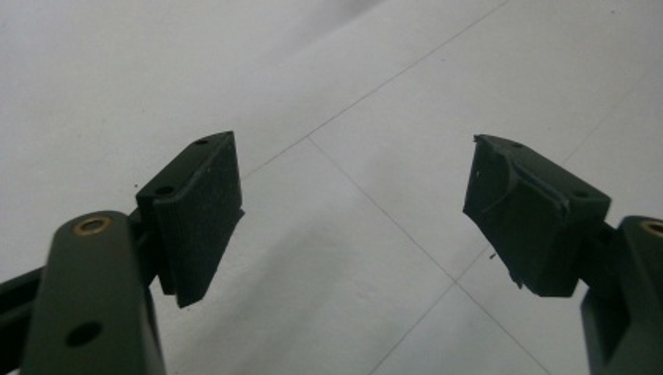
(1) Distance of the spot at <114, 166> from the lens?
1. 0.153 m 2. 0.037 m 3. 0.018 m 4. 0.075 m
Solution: 1
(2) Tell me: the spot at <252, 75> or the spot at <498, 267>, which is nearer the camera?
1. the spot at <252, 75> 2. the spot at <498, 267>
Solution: 2
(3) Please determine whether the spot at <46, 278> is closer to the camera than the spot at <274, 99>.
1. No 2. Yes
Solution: 2
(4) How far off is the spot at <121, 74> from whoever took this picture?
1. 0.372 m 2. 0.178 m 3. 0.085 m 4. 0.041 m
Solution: 2
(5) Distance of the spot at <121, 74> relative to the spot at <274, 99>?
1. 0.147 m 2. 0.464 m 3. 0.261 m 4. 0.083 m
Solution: 4
